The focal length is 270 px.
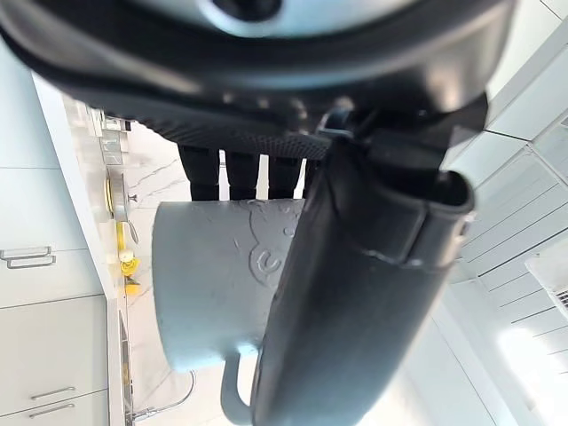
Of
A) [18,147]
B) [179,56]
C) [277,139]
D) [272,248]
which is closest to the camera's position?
[179,56]

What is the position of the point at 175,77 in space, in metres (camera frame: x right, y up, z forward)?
(-0.021, 0.026, 0.047)

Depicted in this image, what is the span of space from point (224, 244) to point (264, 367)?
45 millimetres

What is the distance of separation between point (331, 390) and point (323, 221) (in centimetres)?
4.2

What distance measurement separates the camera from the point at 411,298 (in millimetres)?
54

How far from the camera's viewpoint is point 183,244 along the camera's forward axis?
0.315 ft

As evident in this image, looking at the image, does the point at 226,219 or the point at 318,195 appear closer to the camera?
the point at 318,195

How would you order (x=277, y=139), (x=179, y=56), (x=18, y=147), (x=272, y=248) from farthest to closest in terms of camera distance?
1. (x=18, y=147)
2. (x=272, y=248)
3. (x=277, y=139)
4. (x=179, y=56)

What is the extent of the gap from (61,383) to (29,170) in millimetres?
873

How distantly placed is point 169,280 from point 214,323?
20 millimetres

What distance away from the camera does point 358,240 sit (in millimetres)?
51

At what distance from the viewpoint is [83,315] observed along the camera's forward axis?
1221mm

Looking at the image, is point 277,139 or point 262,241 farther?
point 262,241

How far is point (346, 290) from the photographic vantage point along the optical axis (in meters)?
0.05

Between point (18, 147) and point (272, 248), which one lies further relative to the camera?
point (18, 147)

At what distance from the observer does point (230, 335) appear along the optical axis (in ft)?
0.29

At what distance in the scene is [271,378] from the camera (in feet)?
0.23

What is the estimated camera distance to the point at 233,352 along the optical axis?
0.09 meters

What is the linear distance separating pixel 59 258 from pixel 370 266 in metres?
1.37

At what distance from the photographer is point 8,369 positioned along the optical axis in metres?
1.03

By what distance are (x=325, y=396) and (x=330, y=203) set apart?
0.05 m

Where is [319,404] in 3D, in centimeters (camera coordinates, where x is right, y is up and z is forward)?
(0.6, -4.5, 6.7)

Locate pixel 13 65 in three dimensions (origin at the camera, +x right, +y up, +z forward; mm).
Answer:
(-576, 322, 535)
